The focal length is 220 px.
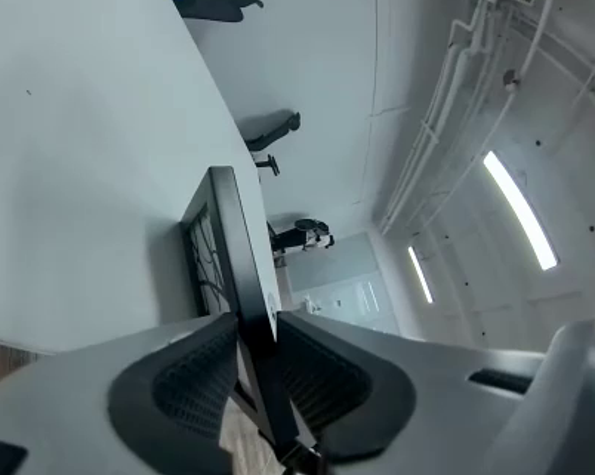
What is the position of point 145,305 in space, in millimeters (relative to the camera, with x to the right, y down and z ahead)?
(-118, 59, 152)

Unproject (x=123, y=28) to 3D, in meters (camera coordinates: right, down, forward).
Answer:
(-0.191, -0.236, 0.137)

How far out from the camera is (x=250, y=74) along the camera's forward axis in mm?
1824

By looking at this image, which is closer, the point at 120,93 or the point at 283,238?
the point at 120,93

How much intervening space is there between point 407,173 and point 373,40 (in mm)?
2339

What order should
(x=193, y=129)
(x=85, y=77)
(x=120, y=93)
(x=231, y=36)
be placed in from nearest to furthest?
1. (x=85, y=77)
2. (x=120, y=93)
3. (x=193, y=129)
4. (x=231, y=36)

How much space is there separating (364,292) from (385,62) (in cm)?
495.9

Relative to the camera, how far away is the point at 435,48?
1962mm

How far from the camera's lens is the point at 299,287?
5.922 meters

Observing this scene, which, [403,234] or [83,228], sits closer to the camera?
[83,228]

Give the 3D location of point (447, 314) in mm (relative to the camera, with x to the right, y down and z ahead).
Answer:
(3673, 1934, 5070)

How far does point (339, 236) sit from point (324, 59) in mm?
5152

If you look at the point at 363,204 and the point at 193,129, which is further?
the point at 363,204

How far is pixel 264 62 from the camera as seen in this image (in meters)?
1.752

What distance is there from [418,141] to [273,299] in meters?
3.419

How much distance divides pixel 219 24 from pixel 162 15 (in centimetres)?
179.2

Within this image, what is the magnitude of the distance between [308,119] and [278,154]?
68.6 cm

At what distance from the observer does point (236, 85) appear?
6.177 ft

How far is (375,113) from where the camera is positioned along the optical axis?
108.17 inches

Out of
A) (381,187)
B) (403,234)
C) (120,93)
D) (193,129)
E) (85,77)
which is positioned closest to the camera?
(85,77)

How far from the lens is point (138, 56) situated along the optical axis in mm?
167

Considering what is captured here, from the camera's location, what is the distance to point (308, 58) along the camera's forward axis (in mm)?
1829

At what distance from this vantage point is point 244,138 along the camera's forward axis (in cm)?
258.0
